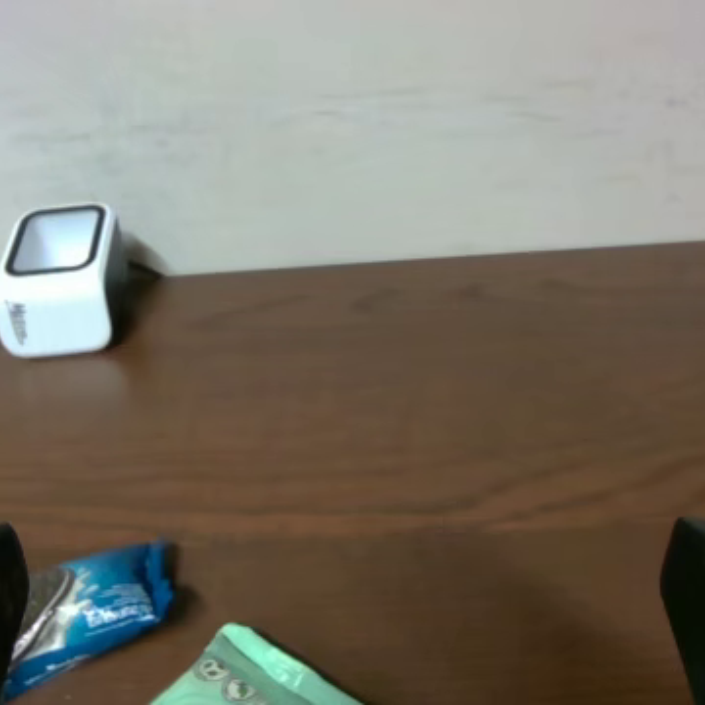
(1) Treated as a south-up map, would the boxy white scanner lie to the north of the pale green packet located at (243,672)?
Solution: No.
(2) After rotating the image 360 degrees, is the pale green packet located at (243,672) on the left or right of the blue Oreo packet located at (98,598)?
Solution: Right.
(3) Does the blue Oreo packet located at (98,598) fall short of being as close to the camera as the boxy white scanner?
Solution: No.
(4) After a 180-degree roll of the camera about its lens axis, is the pale green packet located at (243,672) pictured to the left or right of the boxy white scanner?
Solution: Left.
(5) If the photo is rotated 90 degrees clockwise, which ends up farther left: the boxy white scanner or the blue Oreo packet located at (98,598)?
Solution: The blue Oreo packet.
